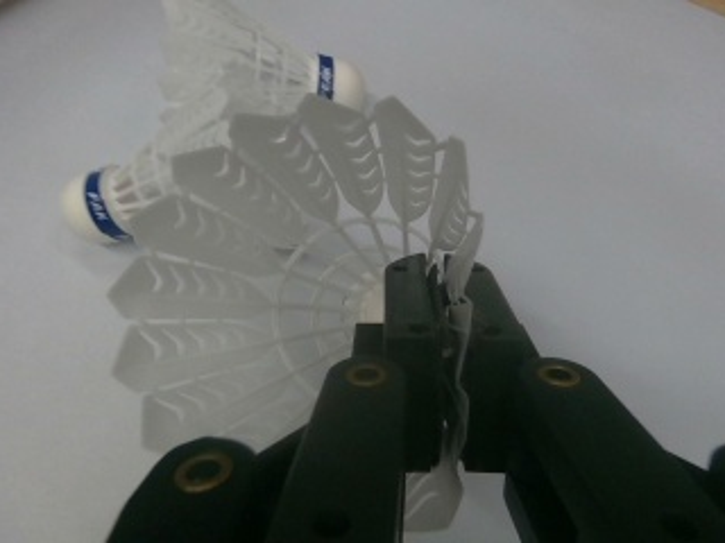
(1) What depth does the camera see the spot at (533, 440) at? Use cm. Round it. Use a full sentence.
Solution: Along the camera's viewing axis, the spot at (533, 440) is 6 centimetres out.
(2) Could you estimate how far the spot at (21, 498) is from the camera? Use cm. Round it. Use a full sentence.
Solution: The depth of the spot at (21, 498) is 15 centimetres.
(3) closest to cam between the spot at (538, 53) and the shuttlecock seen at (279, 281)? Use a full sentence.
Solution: In the depth comparison of the spot at (538, 53) and the shuttlecock seen at (279, 281), the closer one is the shuttlecock seen at (279, 281).
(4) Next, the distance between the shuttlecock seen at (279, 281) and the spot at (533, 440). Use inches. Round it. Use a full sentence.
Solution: Measured in 3D, the distance from the shuttlecock seen at (279, 281) to the spot at (533, 440) is 5 inches.
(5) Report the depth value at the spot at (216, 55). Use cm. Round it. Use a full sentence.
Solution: From the lens, the spot at (216, 55) is about 17 centimetres away.
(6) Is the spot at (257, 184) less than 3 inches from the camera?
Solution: No
